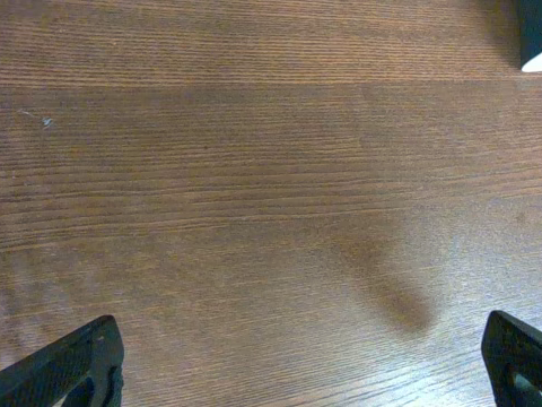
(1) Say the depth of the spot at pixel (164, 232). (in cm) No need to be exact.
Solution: Roughly 27 cm.
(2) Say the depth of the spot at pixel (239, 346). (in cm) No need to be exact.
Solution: Roughly 28 cm.
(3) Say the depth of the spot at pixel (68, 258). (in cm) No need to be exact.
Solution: Roughly 26 cm.
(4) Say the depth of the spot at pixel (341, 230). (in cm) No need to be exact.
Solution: Roughly 29 cm.
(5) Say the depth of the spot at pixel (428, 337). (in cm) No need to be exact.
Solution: Roughly 30 cm.
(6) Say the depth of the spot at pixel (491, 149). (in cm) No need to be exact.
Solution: Roughly 31 cm.
